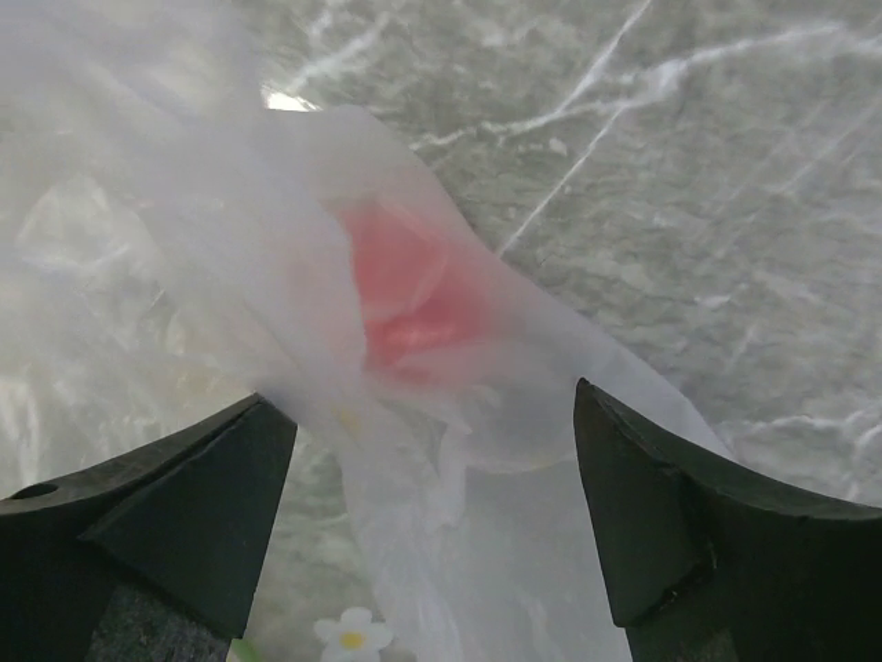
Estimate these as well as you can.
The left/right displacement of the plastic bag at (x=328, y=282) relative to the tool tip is 5 centimetres to the left.
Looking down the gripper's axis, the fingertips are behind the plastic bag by 8 centimetres.
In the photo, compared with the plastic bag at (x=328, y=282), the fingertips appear lower.
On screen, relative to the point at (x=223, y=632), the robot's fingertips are higher.
